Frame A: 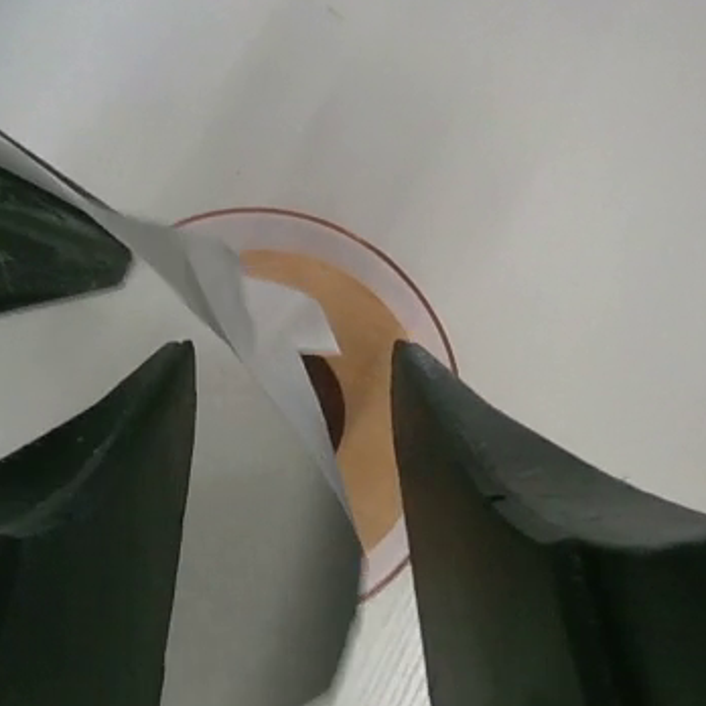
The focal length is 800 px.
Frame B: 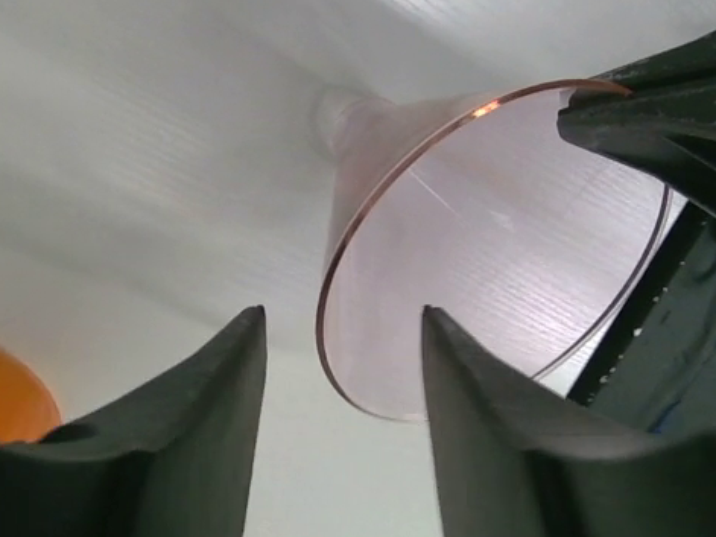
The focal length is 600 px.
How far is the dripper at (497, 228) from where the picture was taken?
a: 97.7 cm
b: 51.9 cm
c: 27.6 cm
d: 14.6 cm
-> c
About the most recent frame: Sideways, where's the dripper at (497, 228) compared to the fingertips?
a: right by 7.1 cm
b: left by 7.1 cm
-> a
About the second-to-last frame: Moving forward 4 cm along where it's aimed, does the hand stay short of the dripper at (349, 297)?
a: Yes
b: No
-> a
